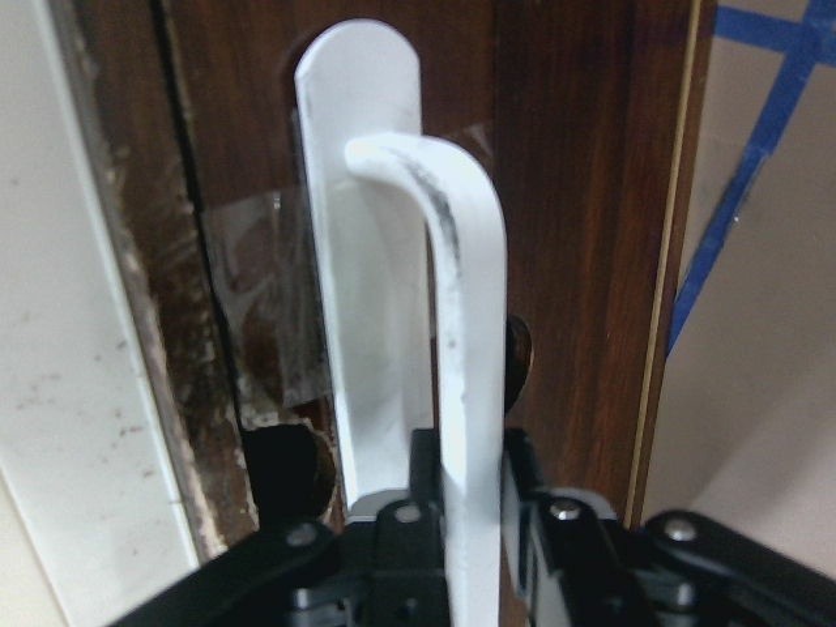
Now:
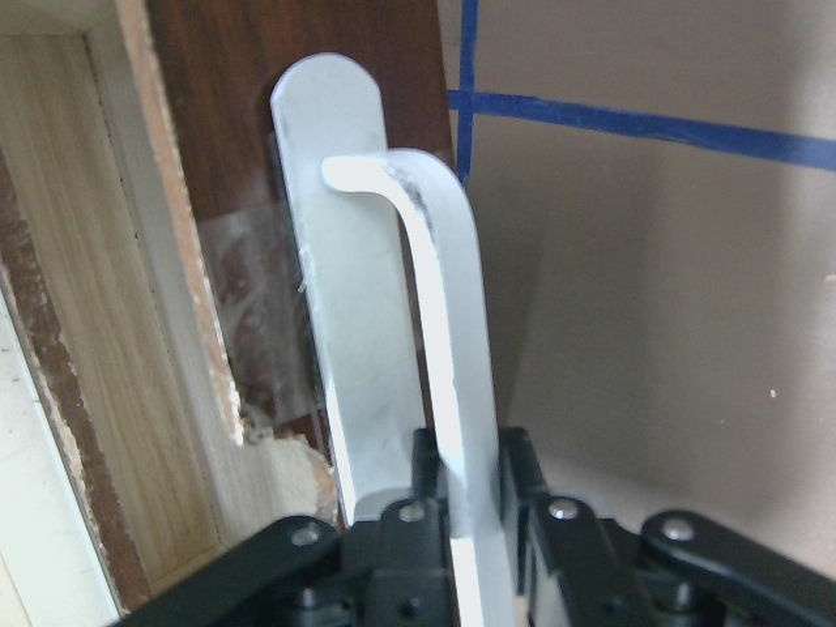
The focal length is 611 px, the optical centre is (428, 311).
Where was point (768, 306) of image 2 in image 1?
out of view
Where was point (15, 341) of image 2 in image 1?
[153, 414]
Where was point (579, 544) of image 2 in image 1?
on the gripper
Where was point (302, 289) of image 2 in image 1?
moved
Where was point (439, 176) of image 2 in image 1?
moved
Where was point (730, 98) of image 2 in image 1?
out of view
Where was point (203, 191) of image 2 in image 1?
moved
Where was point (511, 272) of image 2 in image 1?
[797, 301]
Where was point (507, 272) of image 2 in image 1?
[789, 299]
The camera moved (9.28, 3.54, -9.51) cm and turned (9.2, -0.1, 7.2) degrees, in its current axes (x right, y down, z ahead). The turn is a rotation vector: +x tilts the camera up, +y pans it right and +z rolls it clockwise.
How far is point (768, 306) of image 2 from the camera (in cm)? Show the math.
In image 1: out of view, so can't triangulate
Depth by eye ~ 23.3 cm
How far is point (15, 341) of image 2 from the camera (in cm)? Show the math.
In image 1: (153, 414)
Lens distortion: small
Corrected for the turn = (153, 414) rotated by (-9.2, 0.1, -7.2) degrees = (164, 554)
Parallax in y = 554 - 341 = 213 px
Pixels from centre = 554 - 311 = 243 px
Depth = (focal length * move down - pixels from centre * move ahead) / parallax = (611 * 3.54 - 243 * (-9.51)) / 213 = (2162.94 - (-2310.93)) / 213 = 4473.87 / 213 = 21.0 cm
